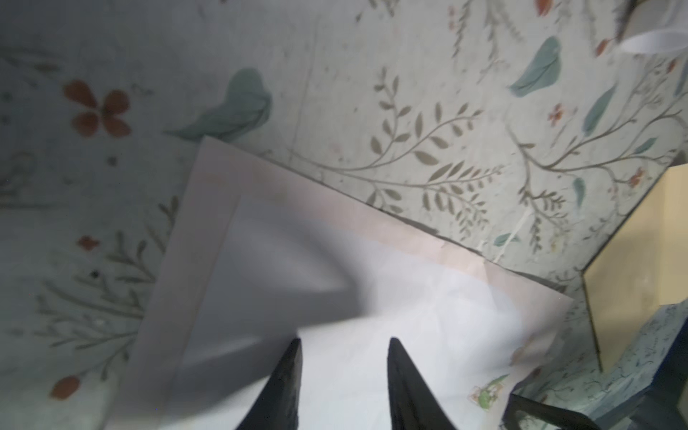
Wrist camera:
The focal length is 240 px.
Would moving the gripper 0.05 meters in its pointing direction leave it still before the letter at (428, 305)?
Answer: Nope
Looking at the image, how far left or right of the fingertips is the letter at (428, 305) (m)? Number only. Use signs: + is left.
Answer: -0.045
